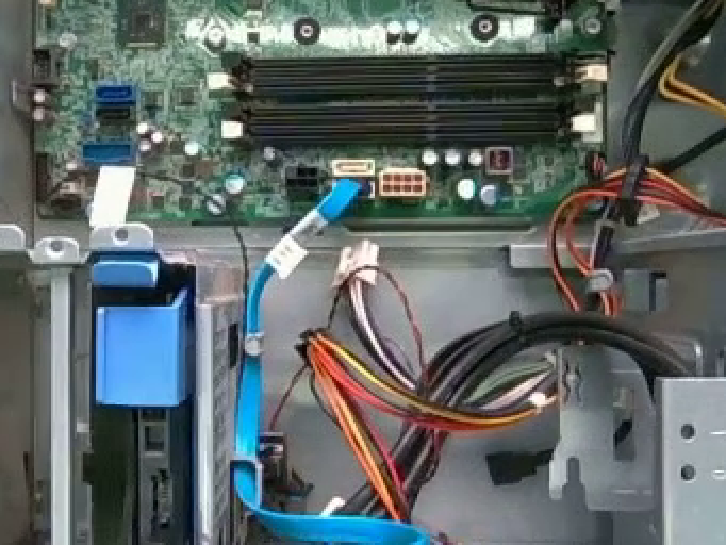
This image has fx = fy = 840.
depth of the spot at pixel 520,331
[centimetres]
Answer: The depth is 32.0 centimetres.
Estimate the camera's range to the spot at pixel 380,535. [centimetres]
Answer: The depth is 24.7 centimetres.
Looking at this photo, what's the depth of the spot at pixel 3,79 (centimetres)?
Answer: 32.7 centimetres from the camera.
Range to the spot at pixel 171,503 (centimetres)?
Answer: 22.3 centimetres from the camera.
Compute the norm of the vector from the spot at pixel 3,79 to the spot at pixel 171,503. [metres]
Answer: Around 0.199 metres.
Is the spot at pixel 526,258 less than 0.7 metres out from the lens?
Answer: yes
